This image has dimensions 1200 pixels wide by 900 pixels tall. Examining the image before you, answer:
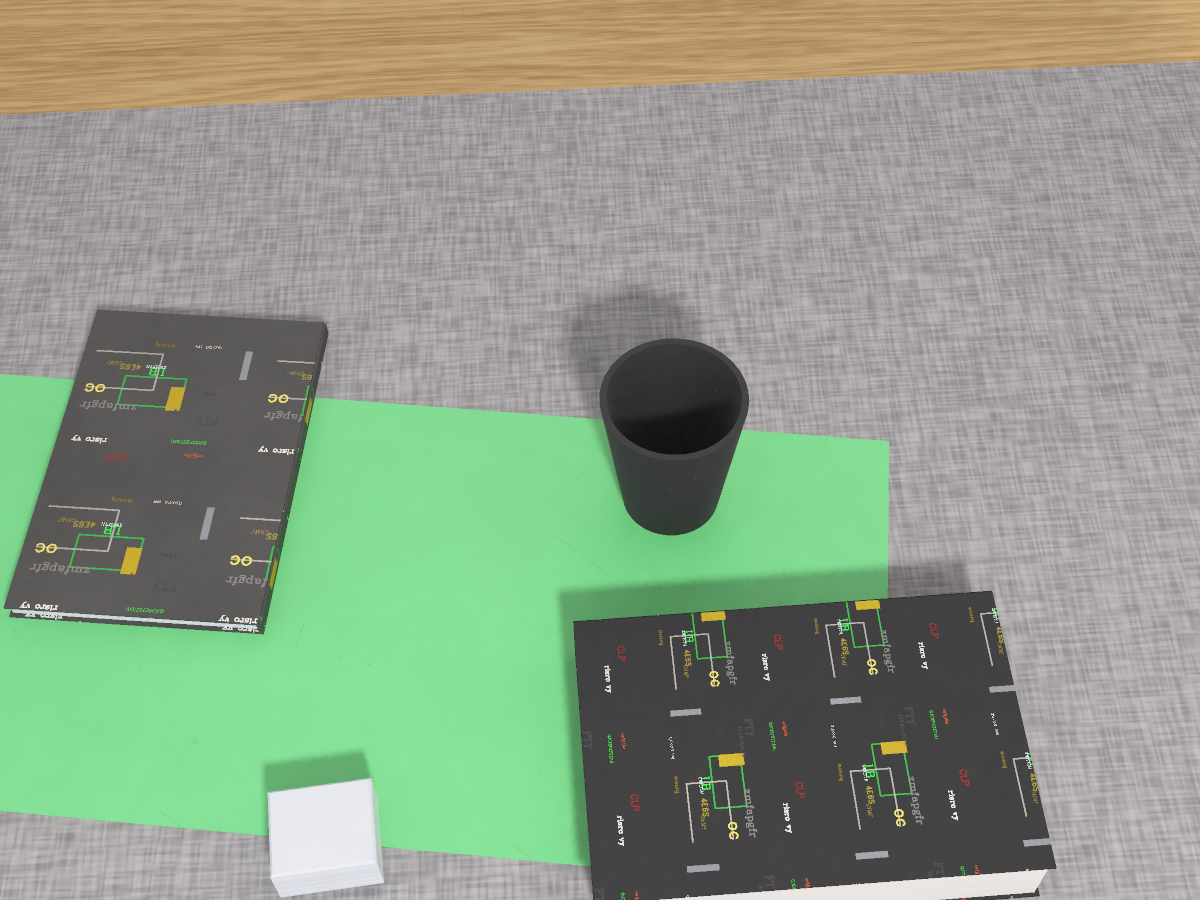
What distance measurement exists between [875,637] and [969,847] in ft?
0.32

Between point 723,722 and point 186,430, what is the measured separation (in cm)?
30.1

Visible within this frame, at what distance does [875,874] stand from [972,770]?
0.06 metres

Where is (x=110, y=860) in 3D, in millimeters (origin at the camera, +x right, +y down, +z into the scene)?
(-204, 171, 702)

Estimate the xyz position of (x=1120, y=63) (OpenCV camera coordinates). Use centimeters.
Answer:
(68.3, -50.7, 220.8)

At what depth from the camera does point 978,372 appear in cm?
83.4

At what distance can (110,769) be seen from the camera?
0.72m

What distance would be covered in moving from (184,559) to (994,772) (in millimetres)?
370

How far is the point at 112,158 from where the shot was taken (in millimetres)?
924

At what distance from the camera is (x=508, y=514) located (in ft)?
2.60

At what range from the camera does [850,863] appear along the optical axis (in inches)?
26.03

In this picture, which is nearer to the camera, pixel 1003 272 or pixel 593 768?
pixel 593 768

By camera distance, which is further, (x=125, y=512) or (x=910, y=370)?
(x=910, y=370)

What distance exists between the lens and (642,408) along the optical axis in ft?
2.54

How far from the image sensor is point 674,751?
27.11 inches

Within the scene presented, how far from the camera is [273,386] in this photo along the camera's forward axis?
824 mm

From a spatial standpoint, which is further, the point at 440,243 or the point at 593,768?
the point at 440,243
